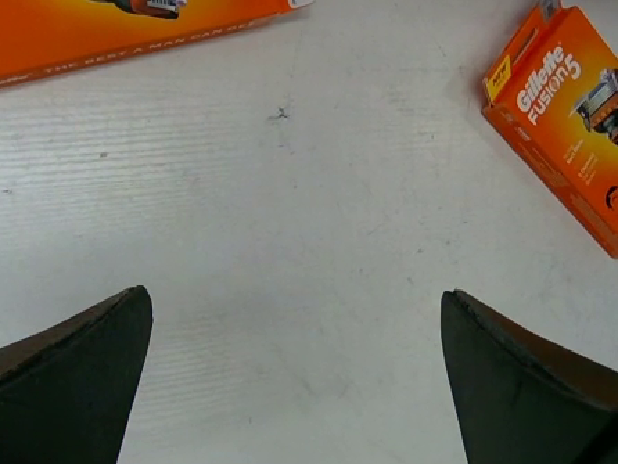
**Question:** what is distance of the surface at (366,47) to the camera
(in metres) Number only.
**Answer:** 0.357

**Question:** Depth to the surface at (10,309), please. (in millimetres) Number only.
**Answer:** 291

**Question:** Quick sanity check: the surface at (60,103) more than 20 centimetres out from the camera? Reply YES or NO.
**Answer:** YES

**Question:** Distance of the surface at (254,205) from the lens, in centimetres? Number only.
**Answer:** 33.5

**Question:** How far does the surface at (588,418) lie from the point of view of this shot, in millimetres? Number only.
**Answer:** 69

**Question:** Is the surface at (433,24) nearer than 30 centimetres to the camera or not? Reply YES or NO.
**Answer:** NO

